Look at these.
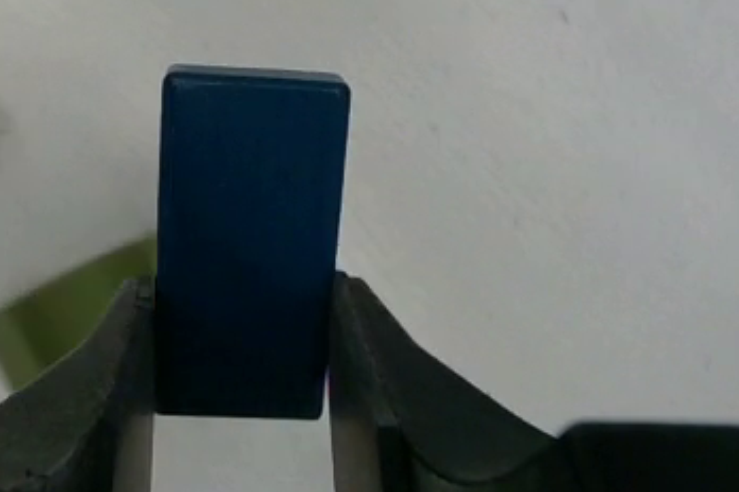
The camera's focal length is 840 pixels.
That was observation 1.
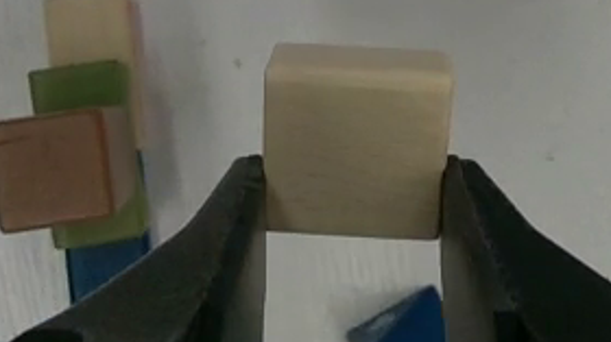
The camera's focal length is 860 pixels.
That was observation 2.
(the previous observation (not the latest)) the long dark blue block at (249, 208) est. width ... 2.8 cm.
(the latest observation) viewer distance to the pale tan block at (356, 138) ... 13.5 cm.
